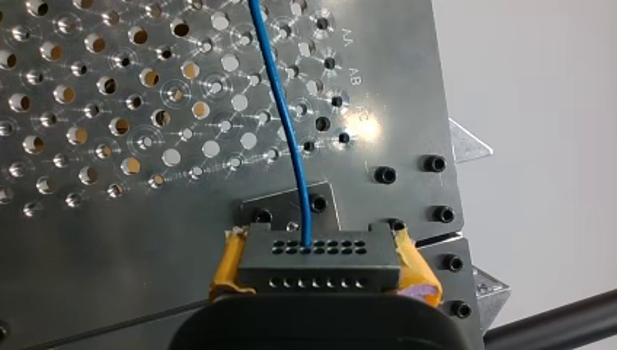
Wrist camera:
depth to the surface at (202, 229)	0.230 m
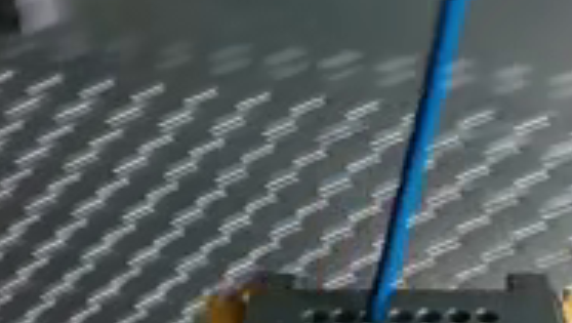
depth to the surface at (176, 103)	0.346 m
